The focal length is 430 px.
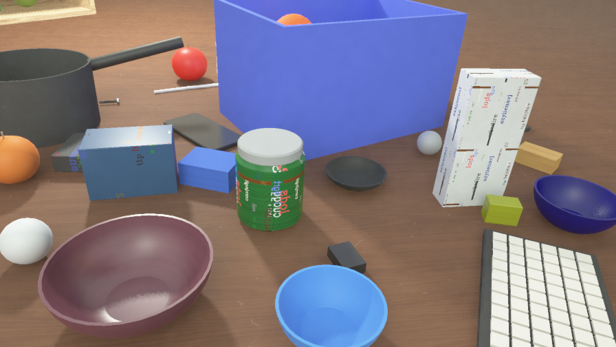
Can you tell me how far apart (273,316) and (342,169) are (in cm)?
31.1

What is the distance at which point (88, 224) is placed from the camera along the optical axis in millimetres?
551

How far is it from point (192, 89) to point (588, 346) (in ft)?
2.873

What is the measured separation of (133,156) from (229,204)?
14.3 cm

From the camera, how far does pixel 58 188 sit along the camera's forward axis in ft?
2.030

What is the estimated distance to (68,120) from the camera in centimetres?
73.1

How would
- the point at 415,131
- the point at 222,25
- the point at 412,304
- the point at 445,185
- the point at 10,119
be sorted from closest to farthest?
1. the point at 412,304
2. the point at 445,185
3. the point at 10,119
4. the point at 222,25
5. the point at 415,131

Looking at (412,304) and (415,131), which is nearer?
(412,304)

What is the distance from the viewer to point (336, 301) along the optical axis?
44.8 centimetres

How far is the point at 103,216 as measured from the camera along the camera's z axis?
1.860 ft

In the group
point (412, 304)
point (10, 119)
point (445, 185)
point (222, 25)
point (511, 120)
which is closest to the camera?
point (412, 304)

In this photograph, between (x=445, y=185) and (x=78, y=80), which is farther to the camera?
(x=78, y=80)

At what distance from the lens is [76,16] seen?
162.2 centimetres

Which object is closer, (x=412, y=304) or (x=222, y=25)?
(x=412, y=304)

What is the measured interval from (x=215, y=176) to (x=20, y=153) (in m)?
0.266

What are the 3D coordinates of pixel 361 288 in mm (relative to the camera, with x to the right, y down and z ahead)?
(54, 117, 439)

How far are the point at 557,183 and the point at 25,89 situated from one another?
816 millimetres

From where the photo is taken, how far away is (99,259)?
46.5cm

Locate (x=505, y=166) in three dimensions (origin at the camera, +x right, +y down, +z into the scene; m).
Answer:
(0.277, -0.009, 0.607)

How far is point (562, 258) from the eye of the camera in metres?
0.514

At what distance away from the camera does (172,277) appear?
471mm

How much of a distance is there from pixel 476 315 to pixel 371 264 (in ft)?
0.406

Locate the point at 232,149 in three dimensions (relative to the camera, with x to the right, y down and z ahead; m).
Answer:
(-0.131, -0.042, 0.753)
